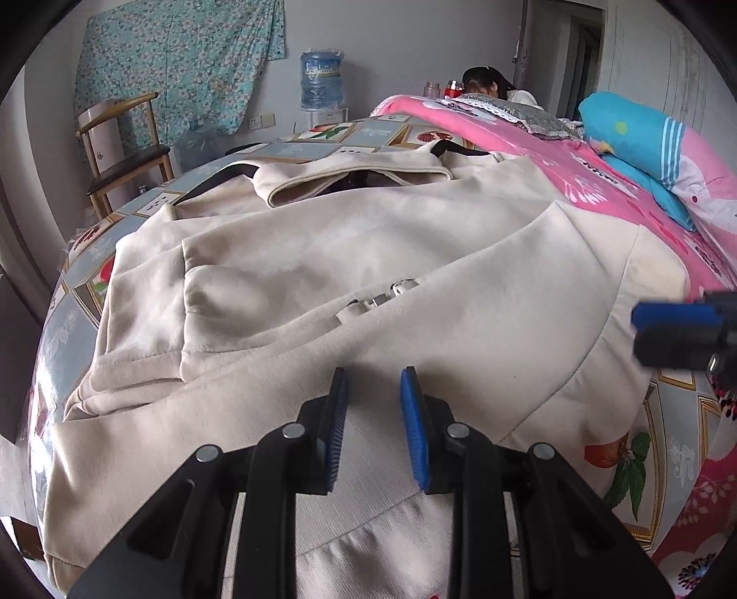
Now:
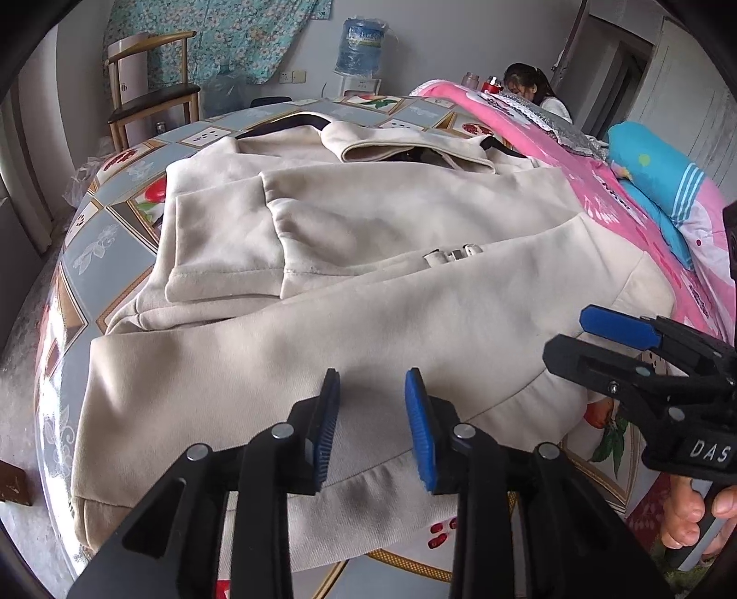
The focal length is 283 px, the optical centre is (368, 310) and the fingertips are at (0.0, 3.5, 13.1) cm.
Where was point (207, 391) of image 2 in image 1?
[135, 470]
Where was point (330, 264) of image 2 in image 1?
[228, 336]
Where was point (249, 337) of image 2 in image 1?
[160, 423]
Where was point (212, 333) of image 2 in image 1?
[132, 419]
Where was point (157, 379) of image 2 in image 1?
[98, 460]
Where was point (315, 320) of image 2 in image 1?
[209, 405]
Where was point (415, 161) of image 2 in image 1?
[353, 188]
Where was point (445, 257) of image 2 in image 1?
[364, 307]
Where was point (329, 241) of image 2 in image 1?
[238, 307]
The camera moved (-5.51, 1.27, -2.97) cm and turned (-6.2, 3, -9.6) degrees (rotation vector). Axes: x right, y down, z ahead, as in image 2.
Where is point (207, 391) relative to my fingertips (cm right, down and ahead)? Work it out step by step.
Same point in image 1: (135, 470)
Lens distortion: too large to triangulate
Depth by eye ~ 11.4 cm
Right of the camera ~ -7.6 cm
Down from the camera ~ 3.8 cm
From the fingertips = (right, down, depth) - fingertips = (-7.6, 3.8, 11.4) - (0.0, 3.5, 13.1) = (-7.6, 0.3, -1.7) cm
Between the fingers? no
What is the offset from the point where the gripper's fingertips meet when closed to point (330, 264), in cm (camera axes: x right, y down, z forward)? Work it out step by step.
Same point in image 1: (228, 336)
Lens distortion: too large to triangulate
Depth by eye ~ 15.4 cm
Right of the camera = (x - centre x) * depth / focal length = (330 - 368) * 15.4 / 283 = -2.1 cm
Down from the camera = (y - centre y) * depth / focal length = (264 - 310) * 15.4 / 283 = -2.5 cm
From the fingertips = (right, down, depth) - fingertips = (-2.1, -2.5, 15.4) - (0.0, 3.5, 13.1) = (-2.1, -6.0, 2.3) cm
Between the fingers? no
